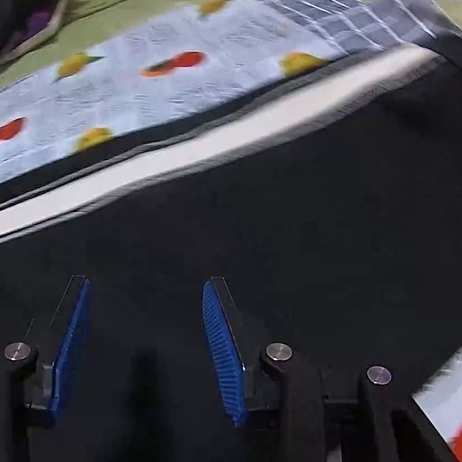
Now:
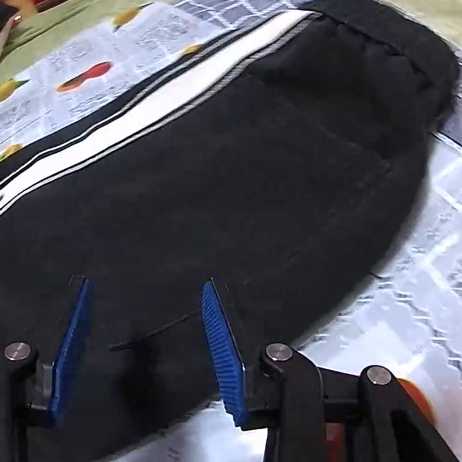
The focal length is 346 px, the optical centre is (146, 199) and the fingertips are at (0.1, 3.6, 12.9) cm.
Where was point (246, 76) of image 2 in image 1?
[373, 105]
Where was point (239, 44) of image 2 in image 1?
[364, 70]
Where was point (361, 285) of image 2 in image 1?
out of view
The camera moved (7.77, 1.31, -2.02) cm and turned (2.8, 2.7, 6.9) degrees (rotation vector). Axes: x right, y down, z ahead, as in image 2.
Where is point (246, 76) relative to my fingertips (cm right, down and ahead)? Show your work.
In image 1: (373, 105)
Lens distortion: too large to triangulate
Depth ≈ 24.6 cm
Right of the camera ≈ 7.7 cm
Down from the camera ≈ -9.5 cm
From the fingertips = (right, down, depth) - fingertips = (7.7, -9.5, 24.6) - (0.1, 3.6, 12.9) = (7.6, -13.1, 11.7) cm
Would the fingertips close on that exact spot? no
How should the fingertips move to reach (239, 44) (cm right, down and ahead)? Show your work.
In image 1: (364, 70)
Lens distortion: too large to triangulate
Depth ≈ 26.1 cm
Right of the camera ≈ 7.8 cm
Down from the camera ≈ -13.0 cm
From the fingertips = (right, down, depth) - fingertips = (7.8, -13.0, 26.1) - (0.1, 3.6, 12.9) = (7.7, -16.6, 13.2) cm
Would the fingertips close on that exact spot? no
